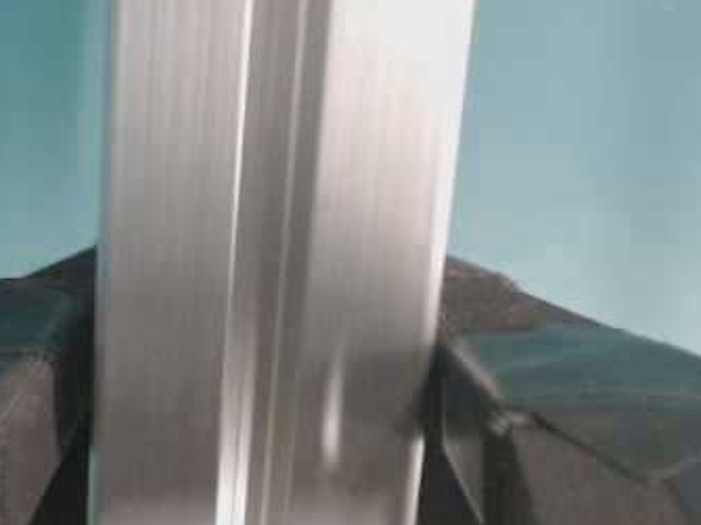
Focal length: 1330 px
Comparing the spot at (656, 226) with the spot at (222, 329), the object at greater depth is the spot at (656, 226).
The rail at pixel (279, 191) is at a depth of 120mm.
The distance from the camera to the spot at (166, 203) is 116mm.
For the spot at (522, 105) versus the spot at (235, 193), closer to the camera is the spot at (235, 193).
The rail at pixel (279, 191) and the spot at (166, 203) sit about 11mm from each other.
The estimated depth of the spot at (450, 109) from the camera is 115mm.
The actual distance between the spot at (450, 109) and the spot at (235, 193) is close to 20mm.
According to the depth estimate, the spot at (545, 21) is 312mm from the camera.
